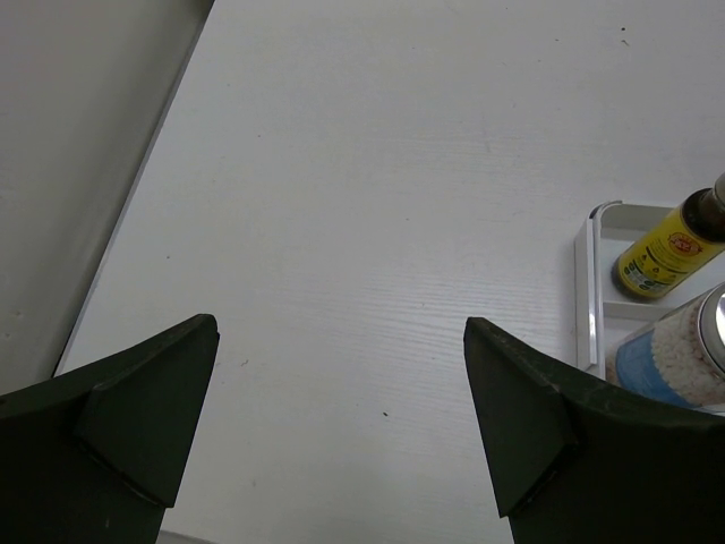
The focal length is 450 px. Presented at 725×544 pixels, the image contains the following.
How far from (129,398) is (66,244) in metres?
0.459

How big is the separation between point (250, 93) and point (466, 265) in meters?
0.327

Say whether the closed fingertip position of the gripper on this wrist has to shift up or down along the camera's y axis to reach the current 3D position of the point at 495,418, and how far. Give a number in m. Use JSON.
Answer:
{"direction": "down", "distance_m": 0.020}

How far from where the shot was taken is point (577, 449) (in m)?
0.073

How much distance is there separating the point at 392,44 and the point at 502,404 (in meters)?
0.506

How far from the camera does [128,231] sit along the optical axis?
468mm

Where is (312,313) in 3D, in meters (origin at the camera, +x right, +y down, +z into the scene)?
(-0.037, 0.033, 0.399)

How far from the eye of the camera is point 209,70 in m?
0.548

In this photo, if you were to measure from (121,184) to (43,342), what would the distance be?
203 mm

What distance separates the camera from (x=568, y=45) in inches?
18.65

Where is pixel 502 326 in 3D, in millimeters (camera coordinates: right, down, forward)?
(123, 42, 368)

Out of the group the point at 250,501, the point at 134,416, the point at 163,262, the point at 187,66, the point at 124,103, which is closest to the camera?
the point at 134,416

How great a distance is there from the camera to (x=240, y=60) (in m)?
0.547

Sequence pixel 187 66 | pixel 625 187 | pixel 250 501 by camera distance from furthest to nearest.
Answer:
pixel 187 66 > pixel 625 187 > pixel 250 501

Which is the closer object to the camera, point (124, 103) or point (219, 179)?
point (219, 179)

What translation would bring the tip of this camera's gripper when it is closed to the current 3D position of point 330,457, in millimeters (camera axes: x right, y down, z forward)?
(-13, 126, 200)

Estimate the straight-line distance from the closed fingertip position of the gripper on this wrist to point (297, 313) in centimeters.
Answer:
25.6

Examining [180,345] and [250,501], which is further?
[250,501]

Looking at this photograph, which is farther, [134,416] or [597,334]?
[597,334]

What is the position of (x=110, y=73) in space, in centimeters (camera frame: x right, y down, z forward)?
(-28.0, -23.4, 50.6)

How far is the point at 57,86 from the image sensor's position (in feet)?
1.450

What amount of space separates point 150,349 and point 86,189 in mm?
467

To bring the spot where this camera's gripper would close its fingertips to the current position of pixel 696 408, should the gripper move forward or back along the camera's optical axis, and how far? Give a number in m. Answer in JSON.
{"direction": "forward", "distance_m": 0.090}

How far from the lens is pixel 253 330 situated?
40.1 centimetres

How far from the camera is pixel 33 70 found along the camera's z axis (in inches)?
16.41

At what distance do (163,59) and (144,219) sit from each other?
0.849 feet

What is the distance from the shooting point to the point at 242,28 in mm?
570
